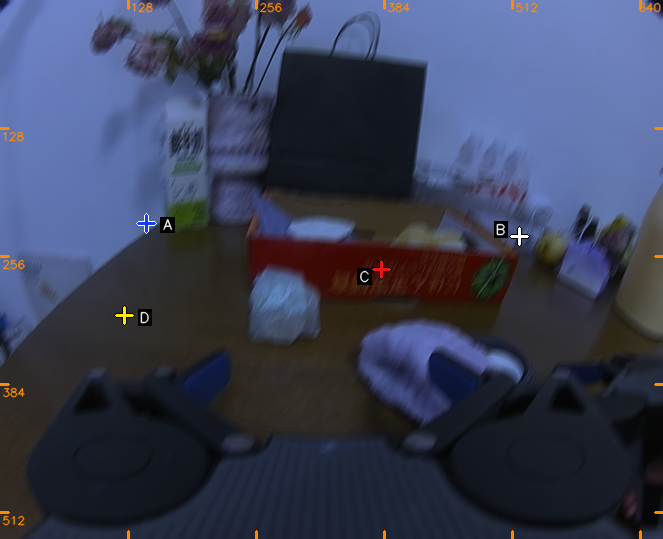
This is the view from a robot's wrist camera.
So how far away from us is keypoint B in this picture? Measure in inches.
25.3
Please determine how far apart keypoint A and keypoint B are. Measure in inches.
35.8
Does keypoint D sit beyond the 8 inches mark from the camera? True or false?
True
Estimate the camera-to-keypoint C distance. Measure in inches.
12.6
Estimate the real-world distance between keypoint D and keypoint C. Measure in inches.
10.8
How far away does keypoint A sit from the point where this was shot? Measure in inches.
25.8
